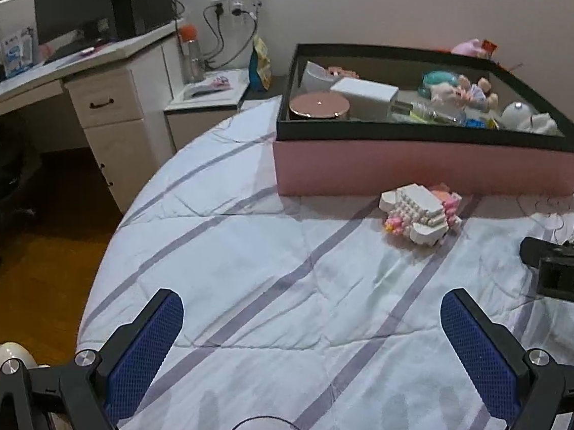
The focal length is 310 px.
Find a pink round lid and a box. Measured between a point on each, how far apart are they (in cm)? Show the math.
Pink round lid: pixel (315, 104), depth ~ 21.8 cm
Box: pixel (329, 157), depth ~ 20.7 cm
Difference in the image plane ~ 4.1 cm
Depth difference = 21.8 - 20.7 = 1.1 cm
Straight-line distance = sqrt(difference in the image plane**2 + depth difference**2) = sqrt(4.1**2 + 1.1**2) = 4.2 cm
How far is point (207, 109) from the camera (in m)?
1.039
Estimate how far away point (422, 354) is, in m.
0.132
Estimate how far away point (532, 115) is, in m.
0.236
